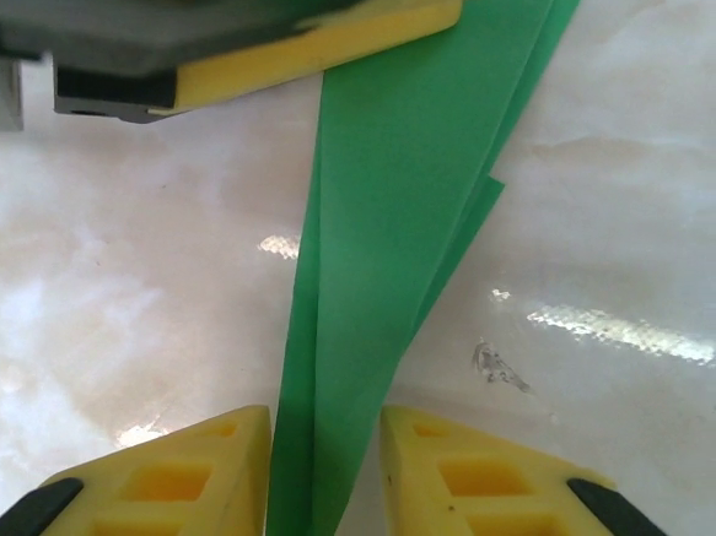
[request] How far is the fingertip position from the green sheet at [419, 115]? [centimeters] Number only.
[reply] 7
